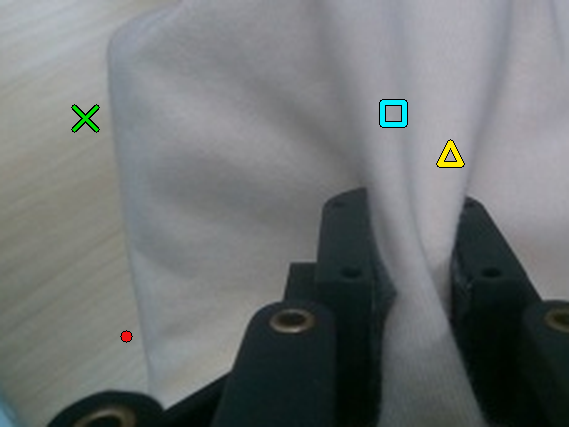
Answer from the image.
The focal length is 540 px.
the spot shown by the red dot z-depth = 294 mm
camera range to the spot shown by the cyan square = 92 mm
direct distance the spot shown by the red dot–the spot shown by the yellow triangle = 242 mm
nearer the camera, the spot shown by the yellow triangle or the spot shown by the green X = the spot shown by the yellow triangle
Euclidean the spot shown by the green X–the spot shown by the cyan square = 312 mm
